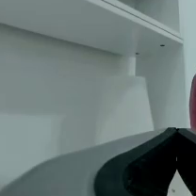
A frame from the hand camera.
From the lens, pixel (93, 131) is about 523 millimetres away.
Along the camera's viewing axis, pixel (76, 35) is 372 millimetres out.
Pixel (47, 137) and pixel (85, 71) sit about 227 millimetres from each other.
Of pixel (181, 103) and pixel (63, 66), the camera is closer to pixel (181, 103).
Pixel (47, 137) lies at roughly 465 millimetres from the camera.
